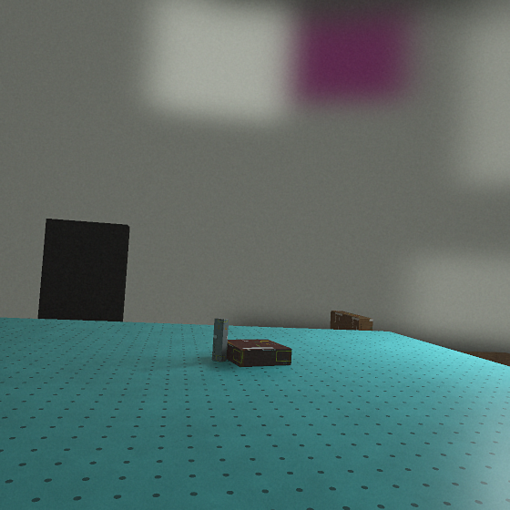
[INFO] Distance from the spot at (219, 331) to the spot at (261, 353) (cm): 6
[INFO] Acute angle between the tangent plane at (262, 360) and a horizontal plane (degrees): 90
